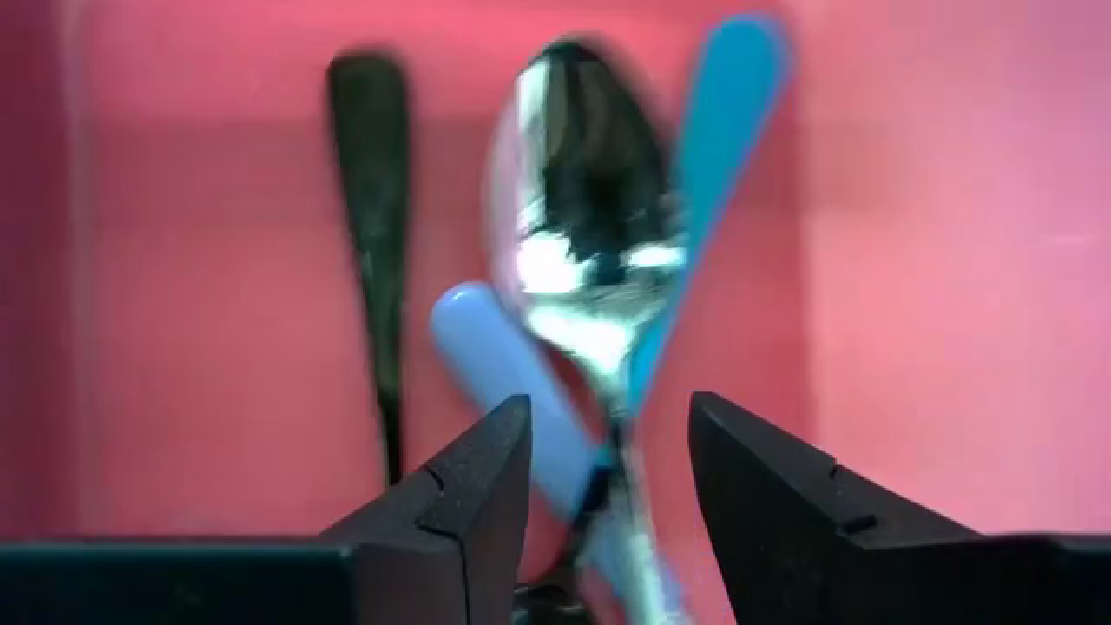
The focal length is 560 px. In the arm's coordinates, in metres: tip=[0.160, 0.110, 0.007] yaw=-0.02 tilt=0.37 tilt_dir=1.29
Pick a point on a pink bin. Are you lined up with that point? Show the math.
Pink bin: at (896, 320)
Spot straight below the gripper: (605, 410)
Gap right in the image ≈ 0.074 m
Gap up in the image ≈ 0.018 m
Image right, in the arm's axes = (cos(yaw), sin(yaw)) = (cos(-0.02), sin(-0.02)) = (1.000, -0.020)
Image up, in the arm's axes = (-sin(yaw), cos(yaw)) = (0.020, 1.000)
Move = gap right × image right + gap up × image up = 0.074 × (1.000, -0.020) + 0.018 × (0.020, 1.000) = (0.074, 0.017) m
Goal = tip + move = (0.160, 0.110) + (0.074, 0.017) = (0.234, 0.127) m
Length of the move = √(0.074² + 0.017²) = 0.076 m
Lined up (within 0.02 m)? 0.076 ≥ 0.02, so no
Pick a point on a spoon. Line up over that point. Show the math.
Spoon: at (587, 236)
Spot straight below the gripper: (605, 410)
Gap right in the image ≈ -0.005 m
Gap up in the image ≈ 0.035 m
Image right, in the arm's axes = (cos(yaw), sin(yaw)) = (cos(-0.02), sin(-0.02)) = (1.000, -0.020)
Image up, in the arm's axes = (-sin(yaw), cos(yaw)) = (0.020, 1.000)
Move = gap right × image right + gap up × image up = -0.005 × (1.000, -0.020) + 0.035 × (0.020, 1.000) = (-0.004, 0.035) m
Goal = tip + move = (0.160, 0.110) + (-0.004, 0.035) = (0.156, 0.145) m
Length of the move = √((-0.004)² + 0.035²) = 0.035 m
Lined up before moving (within 0.02 m)? 0.035 ≥ 0.02, so no
